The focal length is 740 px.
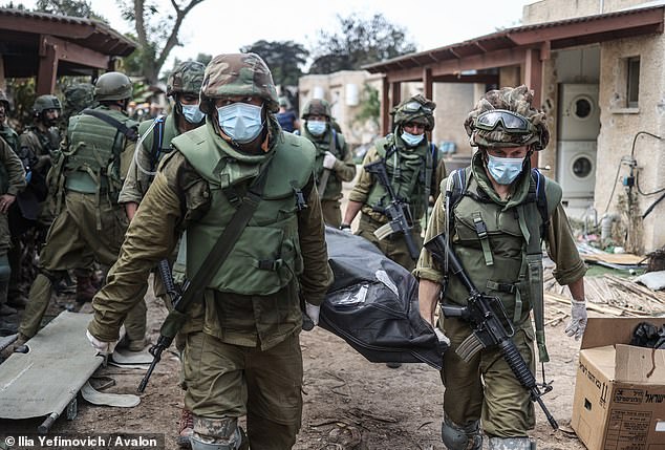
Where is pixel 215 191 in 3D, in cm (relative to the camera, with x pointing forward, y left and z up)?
(299, 47, 14)

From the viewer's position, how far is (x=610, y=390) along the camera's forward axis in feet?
12.9

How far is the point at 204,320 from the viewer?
311cm

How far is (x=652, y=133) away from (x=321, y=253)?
7369mm

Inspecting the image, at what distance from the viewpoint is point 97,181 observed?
557 centimetres

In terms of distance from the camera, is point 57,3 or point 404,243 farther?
point 57,3

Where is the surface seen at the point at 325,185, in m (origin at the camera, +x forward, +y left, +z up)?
(7.33, 0.07, 0.40)

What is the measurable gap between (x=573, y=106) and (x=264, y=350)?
36.0 feet

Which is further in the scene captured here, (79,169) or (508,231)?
(79,169)

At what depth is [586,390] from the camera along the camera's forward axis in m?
4.33

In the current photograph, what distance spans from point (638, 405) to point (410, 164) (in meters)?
2.64

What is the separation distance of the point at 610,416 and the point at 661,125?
629 centimetres

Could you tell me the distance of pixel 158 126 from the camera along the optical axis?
177 inches

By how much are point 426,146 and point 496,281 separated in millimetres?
2627

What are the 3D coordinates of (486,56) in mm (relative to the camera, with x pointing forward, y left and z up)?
(12305, -2559, 2812)

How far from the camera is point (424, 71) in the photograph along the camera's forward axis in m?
15.4

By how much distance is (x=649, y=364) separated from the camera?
3943 millimetres

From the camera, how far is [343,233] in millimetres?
4711

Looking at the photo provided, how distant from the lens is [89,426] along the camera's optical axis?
173 inches

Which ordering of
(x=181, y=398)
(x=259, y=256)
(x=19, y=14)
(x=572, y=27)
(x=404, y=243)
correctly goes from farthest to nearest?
(x=572, y=27) > (x=19, y=14) > (x=404, y=243) > (x=181, y=398) > (x=259, y=256)

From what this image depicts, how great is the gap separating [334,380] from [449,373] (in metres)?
1.84

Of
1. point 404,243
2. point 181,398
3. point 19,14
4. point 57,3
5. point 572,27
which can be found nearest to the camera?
point 181,398

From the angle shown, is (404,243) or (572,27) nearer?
(404,243)
